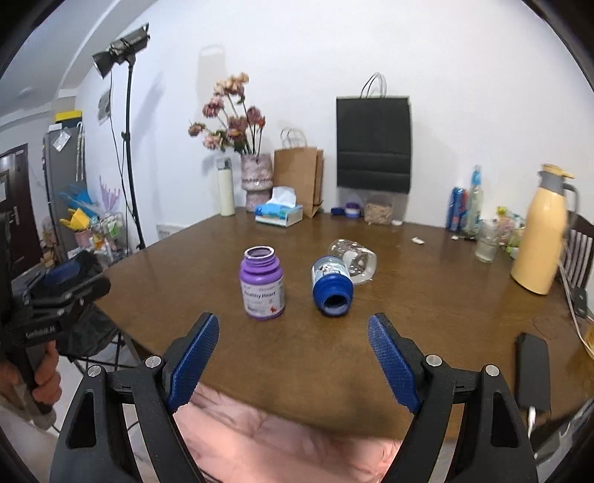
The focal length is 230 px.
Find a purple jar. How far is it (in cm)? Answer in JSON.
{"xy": [260, 272], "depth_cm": 30.0}
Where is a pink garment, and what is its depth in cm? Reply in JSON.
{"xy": [238, 443], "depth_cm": 18.7}
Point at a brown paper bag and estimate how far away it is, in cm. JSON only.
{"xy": [297, 165], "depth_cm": 81.4}
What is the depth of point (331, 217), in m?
0.838
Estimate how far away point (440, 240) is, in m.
0.614
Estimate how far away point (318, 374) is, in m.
0.238
